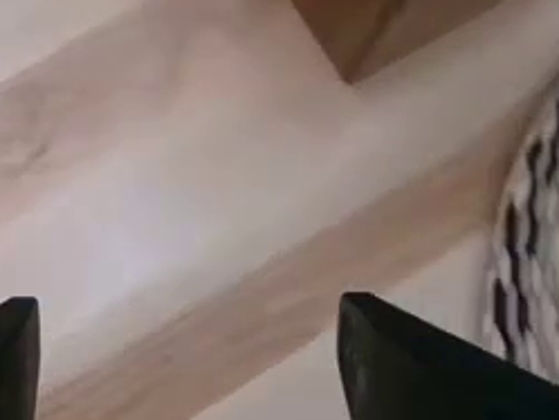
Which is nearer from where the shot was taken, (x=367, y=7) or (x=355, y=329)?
(x=355, y=329)

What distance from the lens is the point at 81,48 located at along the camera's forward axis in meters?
0.249

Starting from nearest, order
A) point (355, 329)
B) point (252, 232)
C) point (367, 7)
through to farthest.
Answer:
point (355, 329), point (367, 7), point (252, 232)

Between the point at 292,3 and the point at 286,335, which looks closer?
the point at 286,335

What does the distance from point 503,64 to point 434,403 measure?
0.207 m

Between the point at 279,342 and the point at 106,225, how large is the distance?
6.8cm

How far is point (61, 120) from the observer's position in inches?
9.54

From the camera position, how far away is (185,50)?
25.4 centimetres

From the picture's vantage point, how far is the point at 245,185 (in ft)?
0.814

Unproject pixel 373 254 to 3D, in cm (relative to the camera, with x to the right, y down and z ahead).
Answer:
(2.9, 1.5, 25.0)

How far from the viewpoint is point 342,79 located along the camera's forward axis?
261mm

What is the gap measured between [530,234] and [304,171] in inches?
2.95

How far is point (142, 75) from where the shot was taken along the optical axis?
25.0 cm

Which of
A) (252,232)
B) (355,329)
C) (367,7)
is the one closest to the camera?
(355,329)

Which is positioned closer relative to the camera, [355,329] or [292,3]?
[355,329]

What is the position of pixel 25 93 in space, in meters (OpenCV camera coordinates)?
(-0.088, -0.041, 0.242)

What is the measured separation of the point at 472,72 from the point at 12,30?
0.529 ft

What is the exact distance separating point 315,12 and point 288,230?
0.243ft

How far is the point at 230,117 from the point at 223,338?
7.4 centimetres

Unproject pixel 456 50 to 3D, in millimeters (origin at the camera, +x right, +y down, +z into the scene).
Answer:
(60, -55, 269)

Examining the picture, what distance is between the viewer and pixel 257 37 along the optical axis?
26.0 cm

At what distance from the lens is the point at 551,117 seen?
266mm

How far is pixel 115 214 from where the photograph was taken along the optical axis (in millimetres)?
239
